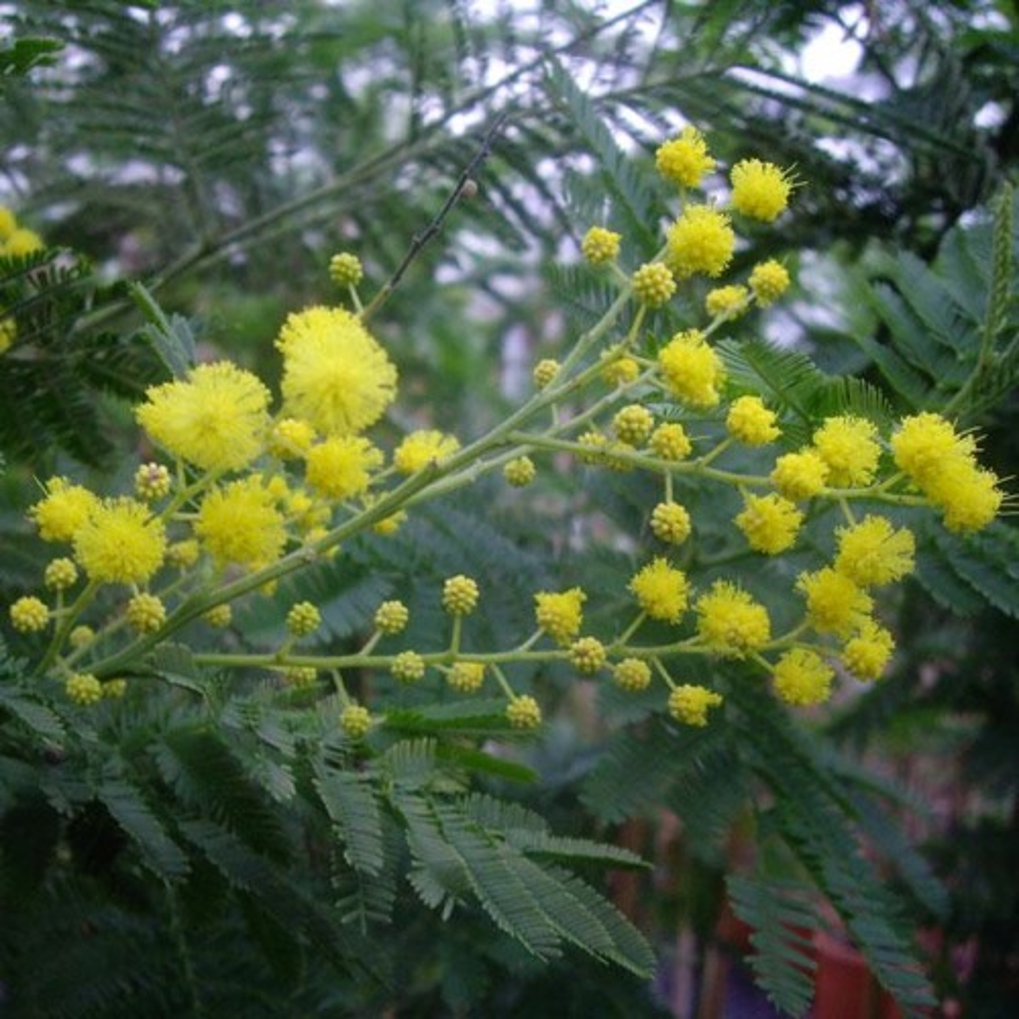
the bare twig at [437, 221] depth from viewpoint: 16.7 cm
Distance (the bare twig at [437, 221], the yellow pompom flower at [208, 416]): 2.6 cm
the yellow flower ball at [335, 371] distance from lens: 15.0 cm
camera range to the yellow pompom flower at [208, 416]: 15.3 cm
